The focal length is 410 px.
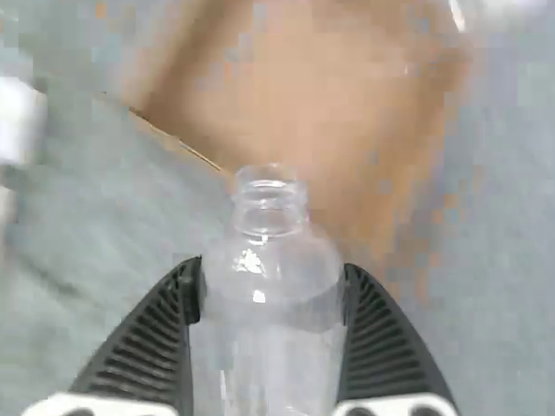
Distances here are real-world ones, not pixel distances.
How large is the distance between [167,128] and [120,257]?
0.081 metres

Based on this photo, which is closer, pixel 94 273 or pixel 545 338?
pixel 94 273

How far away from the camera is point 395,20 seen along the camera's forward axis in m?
0.269

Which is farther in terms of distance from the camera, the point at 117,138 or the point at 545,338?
the point at 545,338

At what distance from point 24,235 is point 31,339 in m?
0.057

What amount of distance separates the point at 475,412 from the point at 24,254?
1.025ft

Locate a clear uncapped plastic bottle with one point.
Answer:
(269, 218)

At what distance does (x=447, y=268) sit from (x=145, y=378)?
0.846 feet

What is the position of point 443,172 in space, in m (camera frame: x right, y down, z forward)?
(0.122, -0.026, 0.300)

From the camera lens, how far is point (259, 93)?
27.0 cm

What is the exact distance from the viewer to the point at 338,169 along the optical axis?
0.916 feet

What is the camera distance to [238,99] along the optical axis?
0.267 metres

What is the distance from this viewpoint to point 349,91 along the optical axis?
285 millimetres

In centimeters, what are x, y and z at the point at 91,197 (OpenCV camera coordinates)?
(-10.8, -0.6, 24.5)

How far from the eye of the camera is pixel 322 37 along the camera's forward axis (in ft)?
0.928

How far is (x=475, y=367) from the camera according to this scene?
0.965 feet

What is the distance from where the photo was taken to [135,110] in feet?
0.691
